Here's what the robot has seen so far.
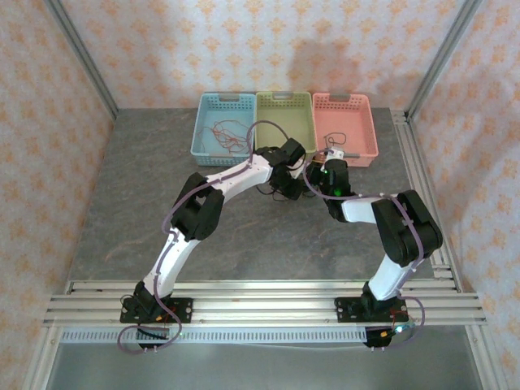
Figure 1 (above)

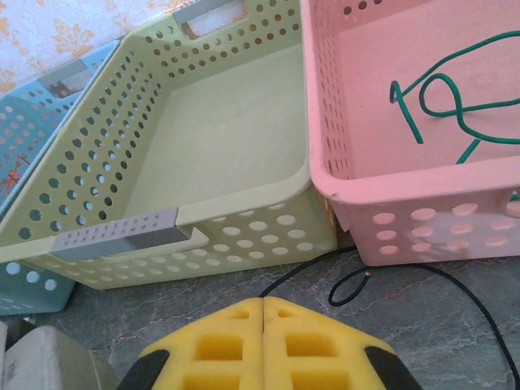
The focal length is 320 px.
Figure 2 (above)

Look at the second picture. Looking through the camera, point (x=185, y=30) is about 357 millimetres away.
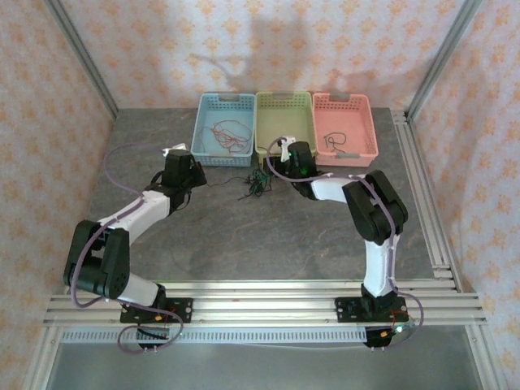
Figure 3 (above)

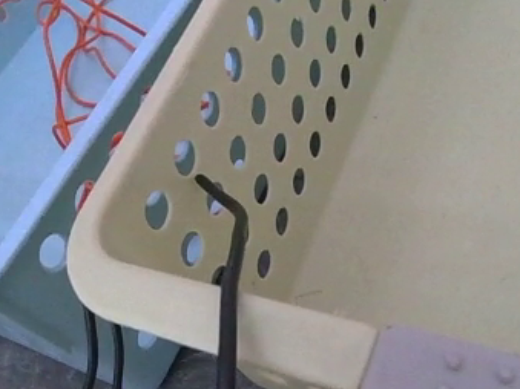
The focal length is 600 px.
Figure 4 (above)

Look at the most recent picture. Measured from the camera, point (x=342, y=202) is 199 millimetres away.
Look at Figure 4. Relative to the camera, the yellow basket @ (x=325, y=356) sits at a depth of 83 millimetres.
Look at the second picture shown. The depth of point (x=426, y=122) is 219 millimetres.
